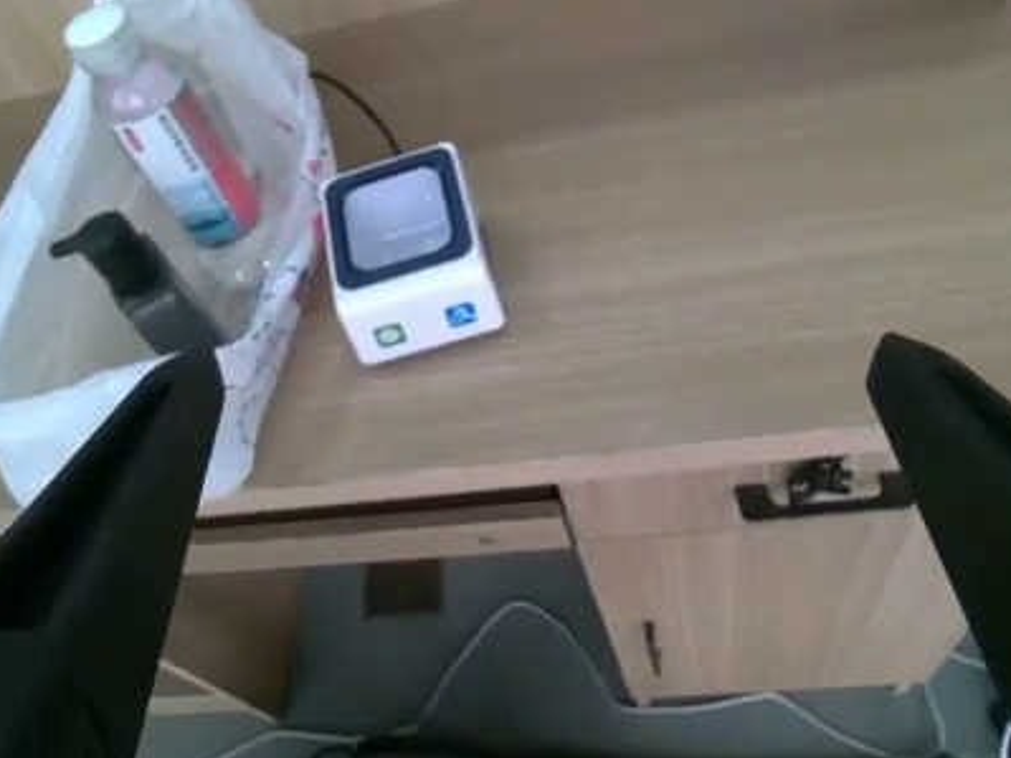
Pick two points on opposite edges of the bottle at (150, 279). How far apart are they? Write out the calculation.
Real span ≈ 3.7 cm
Edge pixels: (123, 310), (167, 261)
Apparent span = √((167 − 123)² + (310 − 261)²) = 66 px
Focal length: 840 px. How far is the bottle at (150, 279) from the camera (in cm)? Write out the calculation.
Depth = focal length × real span / apparent span = 840 × 3.7 / 66 = 47.1 cm
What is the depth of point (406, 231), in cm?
51.0
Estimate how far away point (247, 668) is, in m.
1.101
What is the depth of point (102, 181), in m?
0.545
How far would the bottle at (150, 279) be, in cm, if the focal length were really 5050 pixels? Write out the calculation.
Depth = focal length × real span / apparent span = 5050 × 3.7 / 66 = 283.1 cm
